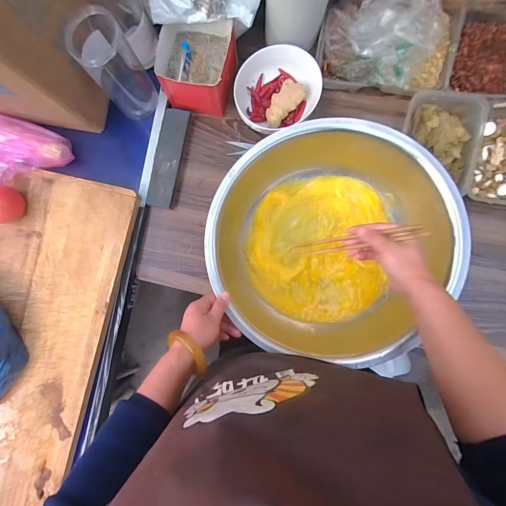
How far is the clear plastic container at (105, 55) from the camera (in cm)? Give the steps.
Edge pixels: (77, 10), (142, 119)
True size ≈ 22.1 cm
Apparent size = √((142 - 77)² + (119 - 10)²) = 127 px
Focal length ≈ 300 px
Distance = focal length · true size / apparent size = 300 · 22.1 / 127 = 52.2 cm
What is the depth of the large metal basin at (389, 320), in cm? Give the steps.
Edge pixels: (203, 247), (471, 247)
True size ≈ 46.1 cm
Apparent size = 471 - 203 = 268 px
Distance = focal length · true size / apparent size = 300 · 46.1 / 268 = 51.6 cm
